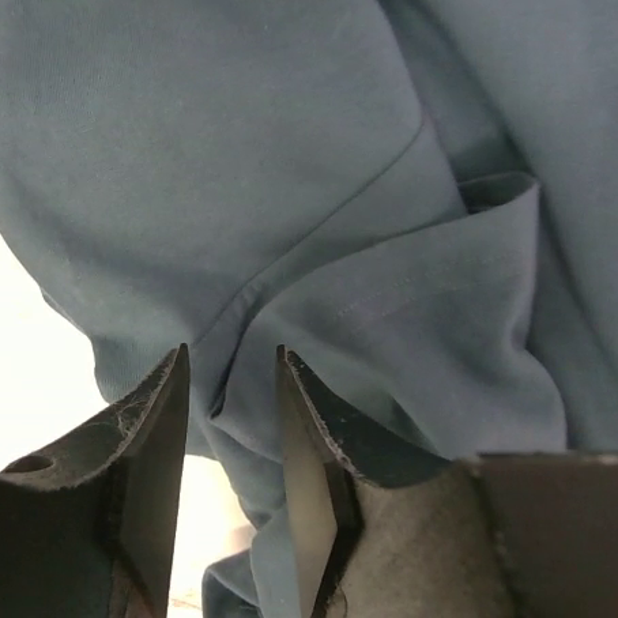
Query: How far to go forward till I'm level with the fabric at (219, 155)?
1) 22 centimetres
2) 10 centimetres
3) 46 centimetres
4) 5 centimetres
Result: 4
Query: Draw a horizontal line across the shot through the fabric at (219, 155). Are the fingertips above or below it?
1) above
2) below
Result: 2
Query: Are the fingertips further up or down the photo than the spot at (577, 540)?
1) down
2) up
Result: 2
